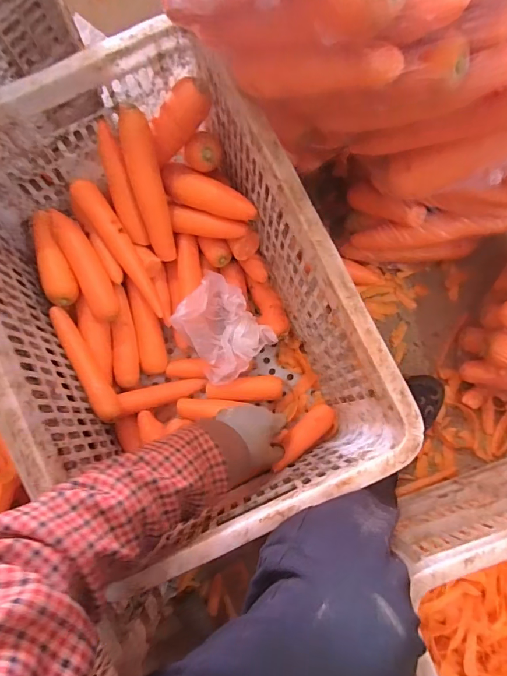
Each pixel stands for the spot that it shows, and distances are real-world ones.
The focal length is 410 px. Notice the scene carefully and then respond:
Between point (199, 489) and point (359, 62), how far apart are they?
0.369m

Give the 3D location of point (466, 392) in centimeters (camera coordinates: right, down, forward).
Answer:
(33.5, 9.2, 65.9)

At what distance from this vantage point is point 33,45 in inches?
22.50

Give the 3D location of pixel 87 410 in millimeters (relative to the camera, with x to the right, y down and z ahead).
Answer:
(-226, 102, 534)

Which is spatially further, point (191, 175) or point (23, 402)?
point (191, 175)

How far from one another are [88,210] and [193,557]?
0.457 m

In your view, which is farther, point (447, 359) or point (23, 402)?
point (447, 359)

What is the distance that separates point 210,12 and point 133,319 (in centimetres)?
37.5

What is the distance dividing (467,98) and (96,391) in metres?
0.505

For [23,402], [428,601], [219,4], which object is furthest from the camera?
[428,601]

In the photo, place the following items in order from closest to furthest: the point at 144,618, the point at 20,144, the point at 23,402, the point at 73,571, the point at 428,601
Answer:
the point at 73,571, the point at 23,402, the point at 144,618, the point at 20,144, the point at 428,601

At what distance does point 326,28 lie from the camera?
317 millimetres

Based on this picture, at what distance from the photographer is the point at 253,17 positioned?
339 mm

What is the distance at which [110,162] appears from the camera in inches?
21.27

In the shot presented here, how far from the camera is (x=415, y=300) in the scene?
704 mm

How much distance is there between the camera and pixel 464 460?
2.177 ft

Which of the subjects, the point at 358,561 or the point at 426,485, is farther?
the point at 426,485

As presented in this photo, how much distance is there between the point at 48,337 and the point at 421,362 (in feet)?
1.893

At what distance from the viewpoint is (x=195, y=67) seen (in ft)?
1.685

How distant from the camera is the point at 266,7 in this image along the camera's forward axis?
32.5 cm

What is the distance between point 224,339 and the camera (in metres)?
0.610

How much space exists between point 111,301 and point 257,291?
21.9 centimetres

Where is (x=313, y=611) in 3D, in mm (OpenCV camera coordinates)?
(36, 169, 236)
